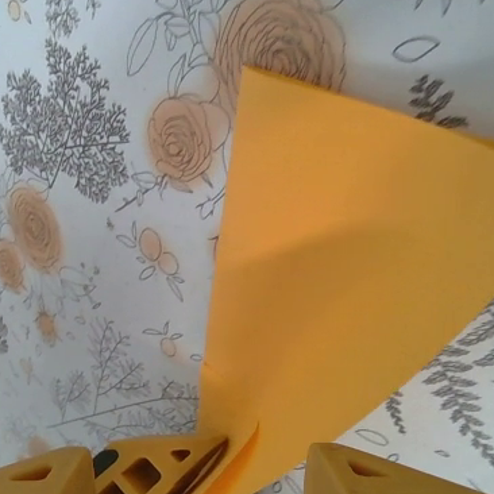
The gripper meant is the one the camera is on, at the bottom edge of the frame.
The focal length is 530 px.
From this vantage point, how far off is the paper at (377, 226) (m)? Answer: around 0.126 meters
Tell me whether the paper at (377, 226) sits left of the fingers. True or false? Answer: false
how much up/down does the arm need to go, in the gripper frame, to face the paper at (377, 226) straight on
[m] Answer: up 0.027 meters
